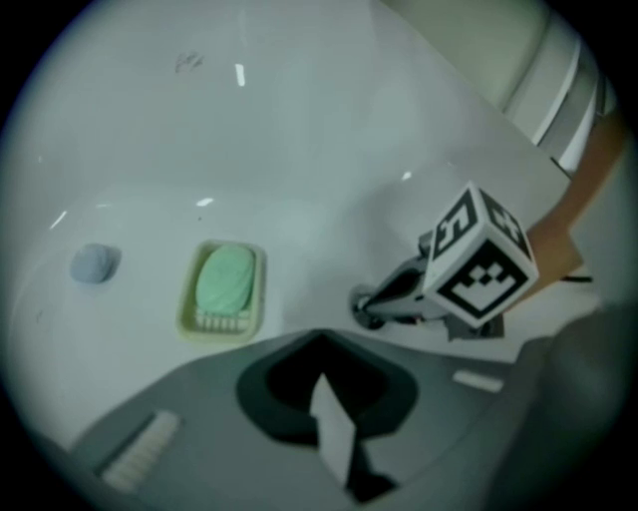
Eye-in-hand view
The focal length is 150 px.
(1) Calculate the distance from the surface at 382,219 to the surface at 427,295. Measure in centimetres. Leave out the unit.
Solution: 22.0
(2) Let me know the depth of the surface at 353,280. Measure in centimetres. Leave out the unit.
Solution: 24.2
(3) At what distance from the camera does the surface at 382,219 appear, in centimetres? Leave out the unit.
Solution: 28.3
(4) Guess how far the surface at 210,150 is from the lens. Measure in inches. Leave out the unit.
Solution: 6.1
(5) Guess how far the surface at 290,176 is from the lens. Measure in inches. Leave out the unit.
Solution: 8.7
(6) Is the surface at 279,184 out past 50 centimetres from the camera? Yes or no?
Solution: No
